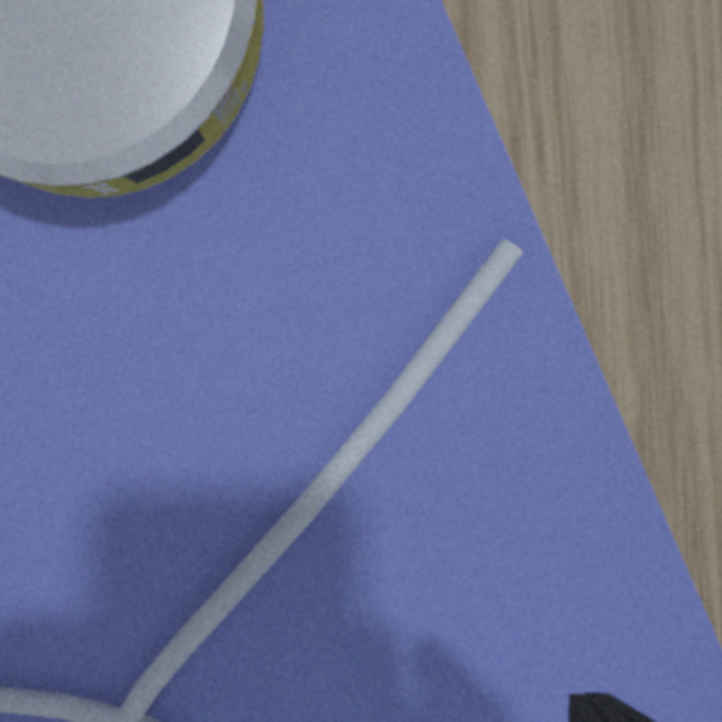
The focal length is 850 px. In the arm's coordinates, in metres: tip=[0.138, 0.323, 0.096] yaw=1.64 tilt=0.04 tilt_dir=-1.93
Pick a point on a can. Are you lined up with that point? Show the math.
Can: at (72, 83)
Going straight down, the gripper lands at: (253, 486)
Error right in the image ≈ -0.037 m
Error up in the image ≈ 0.095 m
Image right, in the arm's axes = (cos(yaw), sin(yaw)) = (cos(1.64), sin(1.64)) = (-0.069, 0.998)
Image up, in the arm's axes = (-sin(yaw), cos(yaw)) = (-0.998, -0.069)
Move = error right * image right + error up * image up = -0.037 * (-0.069, 0.998) + 0.095 * (-0.998, -0.069) = (-0.092, -0.043) m
New position = tip + move = (0.138, 0.323) + (-0.092, -0.043) = (0.046, 0.280) m
Length of the move = sqrt((-0.092)^2 + (-0.043)^2) = 0.102 m
Lined up (within 0.02 m)? 0.102 >= 0.02, so no
